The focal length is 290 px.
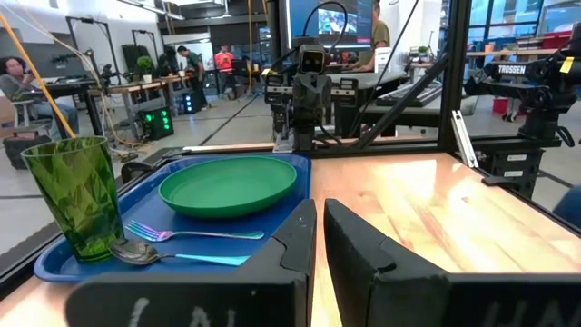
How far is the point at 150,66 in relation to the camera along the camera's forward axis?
16.825ft

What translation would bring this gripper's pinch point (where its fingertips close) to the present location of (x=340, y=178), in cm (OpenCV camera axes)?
(9.3, 0.6, 52.4)

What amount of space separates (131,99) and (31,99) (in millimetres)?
1242

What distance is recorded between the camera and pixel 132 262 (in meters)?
0.381

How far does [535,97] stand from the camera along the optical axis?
715 millimetres

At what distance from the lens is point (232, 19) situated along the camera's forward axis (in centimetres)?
542.3

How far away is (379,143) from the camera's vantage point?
0.804 metres

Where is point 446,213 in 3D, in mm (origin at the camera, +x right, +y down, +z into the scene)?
(246, 74, 469)

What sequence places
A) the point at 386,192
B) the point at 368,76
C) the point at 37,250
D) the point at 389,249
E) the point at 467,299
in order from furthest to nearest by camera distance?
the point at 368,76 → the point at 386,192 → the point at 37,250 → the point at 389,249 → the point at 467,299

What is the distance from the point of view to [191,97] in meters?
5.655

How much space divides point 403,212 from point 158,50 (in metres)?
6.227

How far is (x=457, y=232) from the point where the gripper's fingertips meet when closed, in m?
0.387

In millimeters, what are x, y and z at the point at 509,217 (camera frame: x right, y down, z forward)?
(331, 78, 445)

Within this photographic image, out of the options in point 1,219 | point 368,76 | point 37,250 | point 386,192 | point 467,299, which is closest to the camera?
point 467,299

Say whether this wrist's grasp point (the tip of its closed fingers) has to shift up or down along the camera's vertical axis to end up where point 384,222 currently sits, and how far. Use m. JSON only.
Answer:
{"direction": "down", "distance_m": 0.067}

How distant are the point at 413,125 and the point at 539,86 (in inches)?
13.57

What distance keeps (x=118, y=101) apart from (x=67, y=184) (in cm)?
531.5

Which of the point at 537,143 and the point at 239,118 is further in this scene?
the point at 239,118

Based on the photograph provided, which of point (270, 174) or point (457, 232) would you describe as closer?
point (457, 232)

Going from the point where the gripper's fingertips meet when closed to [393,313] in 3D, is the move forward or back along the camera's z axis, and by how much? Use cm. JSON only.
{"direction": "back", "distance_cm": 5.9}

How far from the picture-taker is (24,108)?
404.4cm

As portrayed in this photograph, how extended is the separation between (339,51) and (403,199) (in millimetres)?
1041

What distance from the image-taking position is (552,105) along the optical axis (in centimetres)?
69.4

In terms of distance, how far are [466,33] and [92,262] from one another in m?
0.822

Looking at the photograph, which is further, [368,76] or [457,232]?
[368,76]

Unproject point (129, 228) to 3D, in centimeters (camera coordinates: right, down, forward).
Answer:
(-26.3, 9.9, 47.0)

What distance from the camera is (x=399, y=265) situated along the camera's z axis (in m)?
0.060
